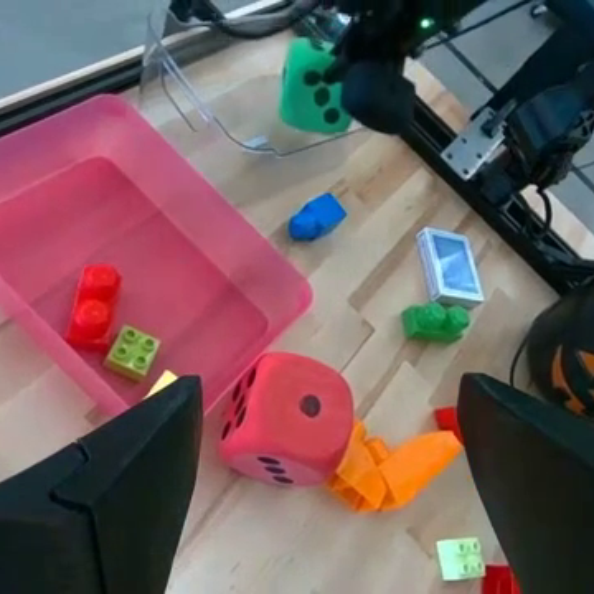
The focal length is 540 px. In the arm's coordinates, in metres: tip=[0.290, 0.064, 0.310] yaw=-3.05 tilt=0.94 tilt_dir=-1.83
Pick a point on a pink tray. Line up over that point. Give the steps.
Pink tray: at (75, 195)
Spot straight below the gripper: (104, 537)
Gap right in the image ≈ -0.071 m
Gap up in the image ≈ 0.278 m
Image right, in the arm's axes = (cos(yaw), sin(yaw)) = (cos(-3.05), sin(-3.05)) = (-0.996, -0.091)
Image up, in the arm's axes = (-sin(yaw), cos(yaw)) = (0.091, -0.996)
Move = gap right × image right + gap up × image up = -0.071 × (-0.996, -0.091) + 0.278 × (0.091, -0.996) = (0.096, -0.270) m
Target = tip + move = (0.290, 0.064) + (0.096, -0.270) = (0.386, -0.206) m
Length of the move = √(0.096² + (-0.270)²) = 0.287 m
Already lined up (within 0.02 m)? 0.287 ≥ 0.02, so no
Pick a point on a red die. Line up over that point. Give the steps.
Red die: at (287, 418)
Spot straight below the gripper: (104, 537)
Gap right in the image ≈ 0.103 m
Gap up in the image ≈ 0.077 m
Image right, in the arm's axes = (cos(yaw), sin(yaw)) = (cos(-3.05), sin(-3.05)) = (-0.996, -0.091)
Image up, in the arm's axes = (-sin(yaw), cos(yaw)) = (0.091, -0.996)
Move = gap right × image right + gap up × image up = 0.103 × (-0.996, -0.091) + 0.077 × (0.091, -0.996) = (-0.096, -0.086) m
Target = tip + move = (0.290, 0.064) + (-0.096, -0.086) = (0.194, -0.022) m
Length of the move = √((-0.096)² + (-0.086)²) = 0.129 m
Already lined up (within 0.02 m)? 0.129 ≥ 0.02, so no
